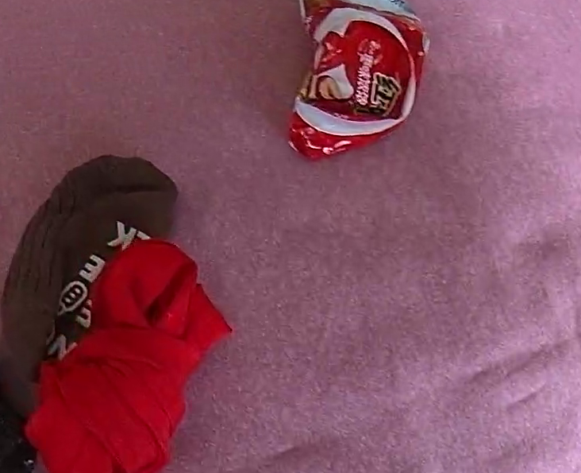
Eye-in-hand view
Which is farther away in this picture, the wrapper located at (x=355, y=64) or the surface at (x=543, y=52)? surface at (x=543, y=52)
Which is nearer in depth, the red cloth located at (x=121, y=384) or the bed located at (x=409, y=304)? red cloth
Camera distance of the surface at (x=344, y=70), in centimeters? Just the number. 19.9
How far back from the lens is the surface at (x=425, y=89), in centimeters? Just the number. 23.2
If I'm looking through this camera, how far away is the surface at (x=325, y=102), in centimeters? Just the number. 20.2
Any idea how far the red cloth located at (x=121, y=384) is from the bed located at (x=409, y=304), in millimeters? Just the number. 120
